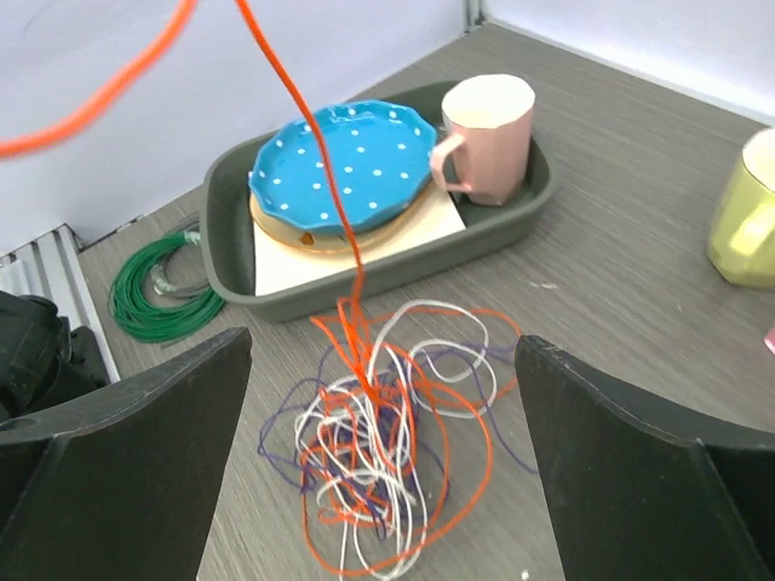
How far is the blue dotted plate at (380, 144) from my fingertips?
Answer:
roughly 39.8 centimetres
Distance the end effector must still advance to draw level with the dark tray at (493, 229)?
Answer:
roughly 22.8 centimetres
How should I move, left or right, to get my gripper in line with the dark tray?
Answer:
right
